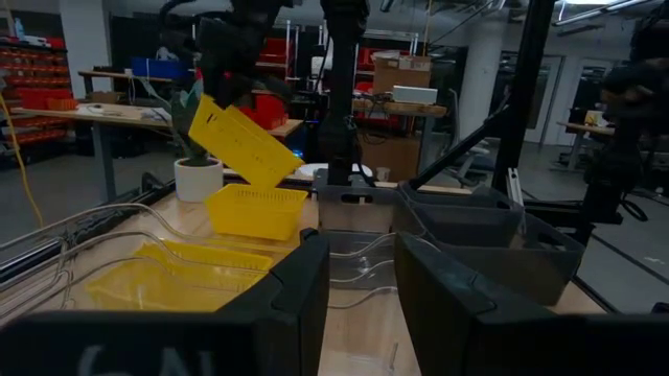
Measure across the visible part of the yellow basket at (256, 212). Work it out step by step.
Physical span ≈ 15.4 cm
Opposite edges: (206, 206), (300, 216)
Span in the image = sqrt((300 - 206)^2 + (216 - 206)^2) = 95 px
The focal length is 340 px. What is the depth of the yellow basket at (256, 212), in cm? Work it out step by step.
Depth = focal length * physical span / span in the image = 340 * 15.4 / 95 = 55.1 cm
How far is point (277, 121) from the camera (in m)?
2.490
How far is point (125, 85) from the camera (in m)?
3.960
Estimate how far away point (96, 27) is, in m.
4.144
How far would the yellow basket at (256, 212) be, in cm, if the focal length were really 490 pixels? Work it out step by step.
Depth = focal length * physical span / span in the image = 490 * 15.4 / 95 = 79.4 cm
